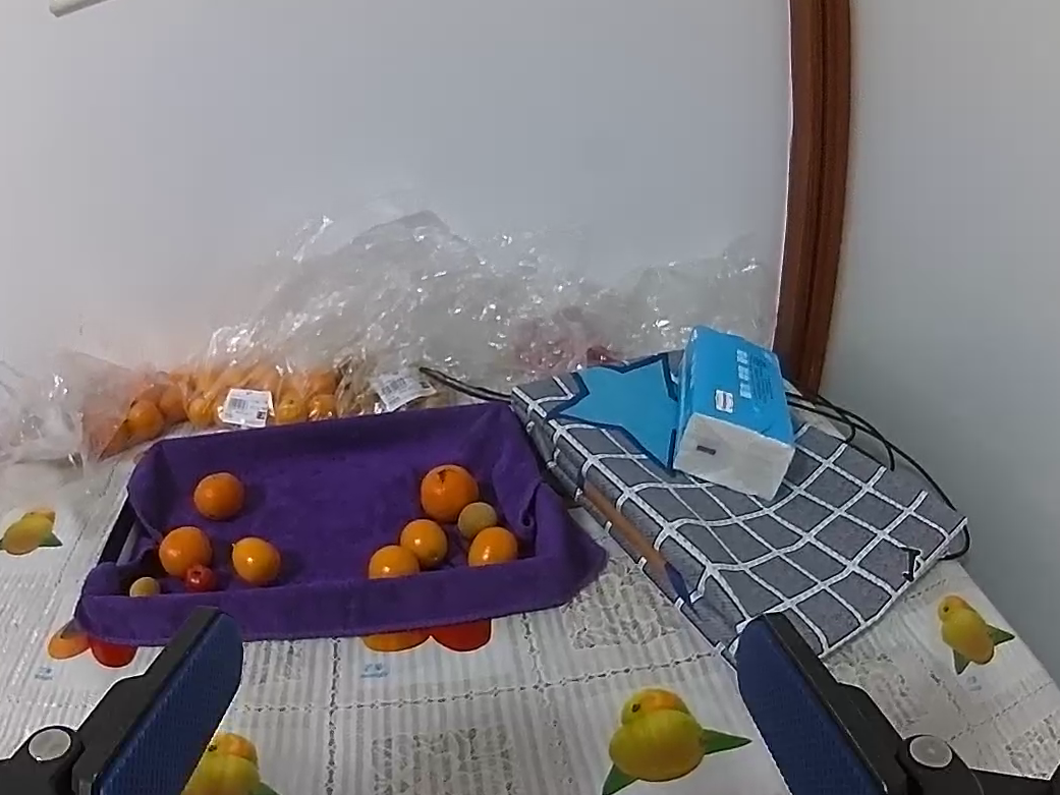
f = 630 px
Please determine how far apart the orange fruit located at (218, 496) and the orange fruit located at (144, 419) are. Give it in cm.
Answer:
Around 20 cm.
